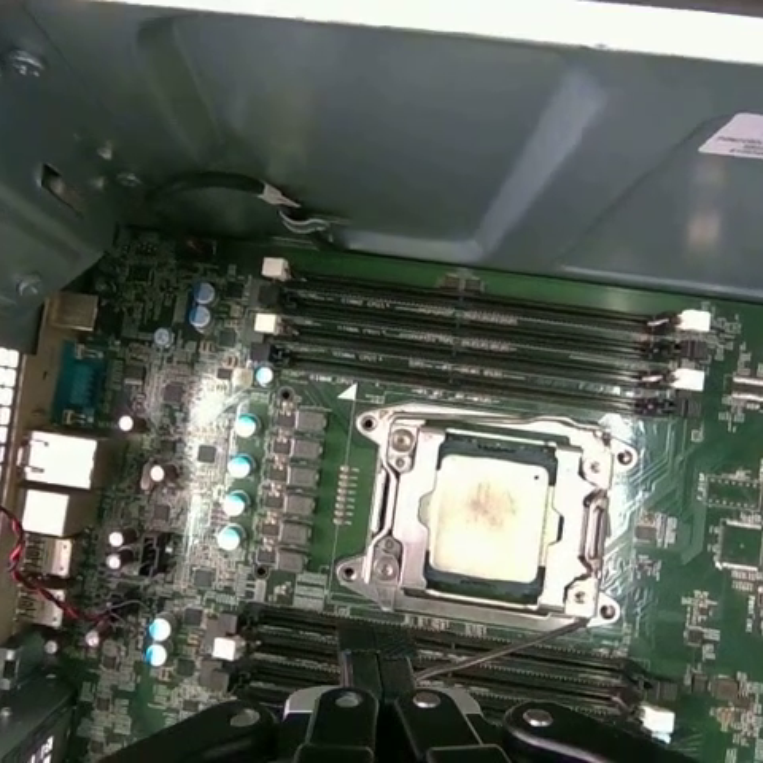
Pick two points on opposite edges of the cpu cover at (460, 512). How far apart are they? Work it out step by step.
True size ≈ 8.3 cm
Edge pixels: (373, 501), (606, 532)
Apparent size = √((606 - 373)² + (532 - 501)²) = 235 px
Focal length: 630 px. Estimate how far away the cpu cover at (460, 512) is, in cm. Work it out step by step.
Depth = focal length × true size / apparent size = 630 × 8.3 / 235 = 22.3 cm
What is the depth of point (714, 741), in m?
0.221
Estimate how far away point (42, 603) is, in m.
0.221
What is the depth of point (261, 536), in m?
0.234
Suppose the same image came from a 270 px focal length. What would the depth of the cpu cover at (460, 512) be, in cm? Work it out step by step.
Depth = focal length × true size / apparent size = 270 × 8.3 / 235 = 9.5 cm
